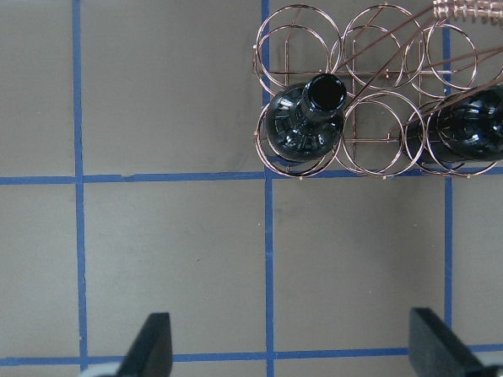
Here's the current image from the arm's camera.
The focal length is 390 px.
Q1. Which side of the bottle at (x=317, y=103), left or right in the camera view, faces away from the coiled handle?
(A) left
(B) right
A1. A

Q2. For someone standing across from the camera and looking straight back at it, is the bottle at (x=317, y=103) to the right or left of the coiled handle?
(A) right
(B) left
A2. A

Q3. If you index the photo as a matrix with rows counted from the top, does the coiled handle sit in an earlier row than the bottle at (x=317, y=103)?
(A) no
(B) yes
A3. B

